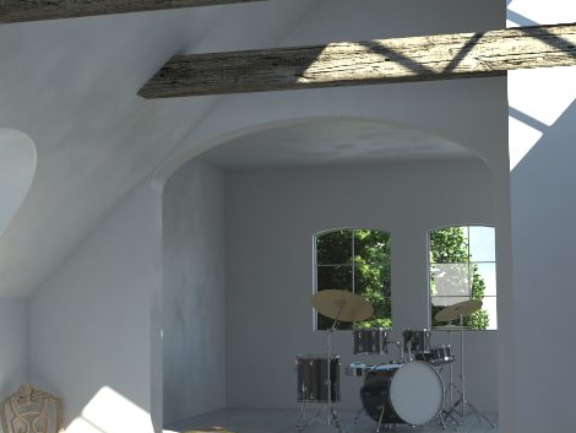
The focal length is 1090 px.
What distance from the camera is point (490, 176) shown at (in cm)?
1281

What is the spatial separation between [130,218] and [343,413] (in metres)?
5.00

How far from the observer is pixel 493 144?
25.3 ft

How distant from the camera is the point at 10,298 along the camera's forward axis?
819 cm

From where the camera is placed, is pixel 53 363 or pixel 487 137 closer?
pixel 487 137

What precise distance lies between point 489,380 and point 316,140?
3620mm

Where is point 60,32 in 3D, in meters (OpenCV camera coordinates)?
(-1.21, -0.98, 5.79)

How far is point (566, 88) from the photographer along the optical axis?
637cm

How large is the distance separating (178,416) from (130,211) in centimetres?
402

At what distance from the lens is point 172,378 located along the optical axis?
37.9 ft

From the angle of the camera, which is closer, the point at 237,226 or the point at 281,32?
the point at 281,32

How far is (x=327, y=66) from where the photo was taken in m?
6.74

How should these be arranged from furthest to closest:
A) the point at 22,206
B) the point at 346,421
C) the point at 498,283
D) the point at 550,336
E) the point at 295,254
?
the point at 295,254 > the point at 346,421 > the point at 498,283 > the point at 22,206 > the point at 550,336

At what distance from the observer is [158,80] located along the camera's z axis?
7.01m

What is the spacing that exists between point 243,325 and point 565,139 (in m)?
7.58

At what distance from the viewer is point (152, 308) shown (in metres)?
8.28

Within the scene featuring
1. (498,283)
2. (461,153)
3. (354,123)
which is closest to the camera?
(498,283)

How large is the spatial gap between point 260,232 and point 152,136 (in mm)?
5733

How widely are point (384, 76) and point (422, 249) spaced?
255 inches

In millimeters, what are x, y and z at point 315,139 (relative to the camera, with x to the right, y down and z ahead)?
(281, -792, 11219)

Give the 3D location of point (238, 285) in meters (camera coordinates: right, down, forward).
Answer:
(-0.62, 0.85, 13.44)

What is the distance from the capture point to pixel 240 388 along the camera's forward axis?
43.7ft

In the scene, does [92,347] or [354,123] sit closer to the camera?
[92,347]
